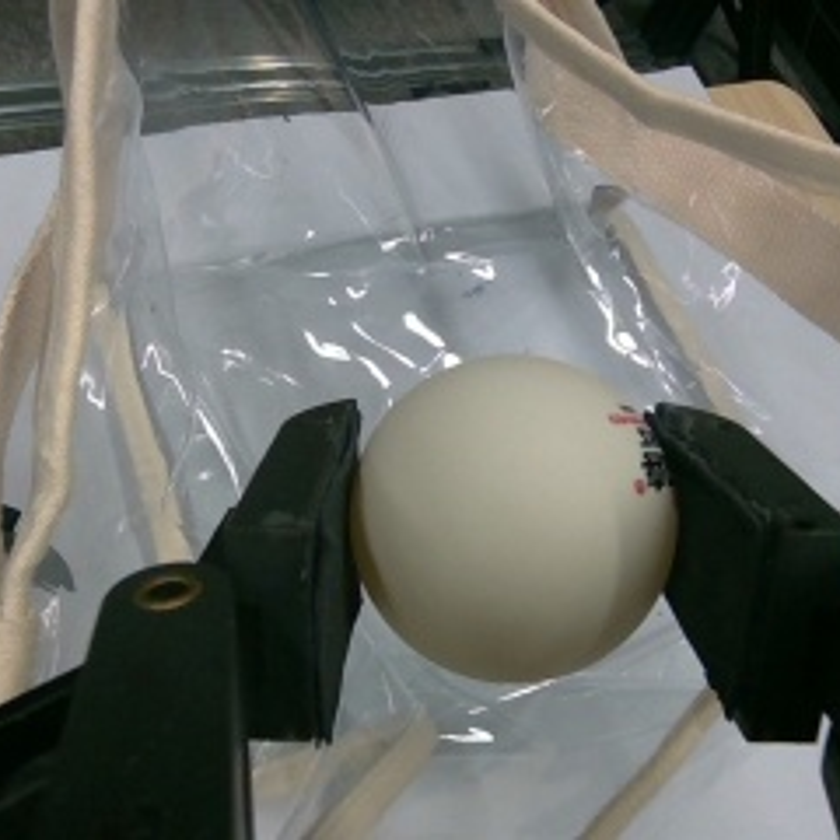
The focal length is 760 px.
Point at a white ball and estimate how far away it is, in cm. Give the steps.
Position in the image: (512, 516)
Edges: (355, 519), (673, 519)
Size in the image = 673 − 355 = 318 px
Actual size ≈ 3.6 cm
Distance = focal length × actual size / size in the image = 760 × 3.6 / 318 = 8.6 cm
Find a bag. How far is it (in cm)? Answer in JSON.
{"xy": [306, 243], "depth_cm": 33.4}
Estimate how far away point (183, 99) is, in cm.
35.1
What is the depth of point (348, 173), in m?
0.354
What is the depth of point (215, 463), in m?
0.286
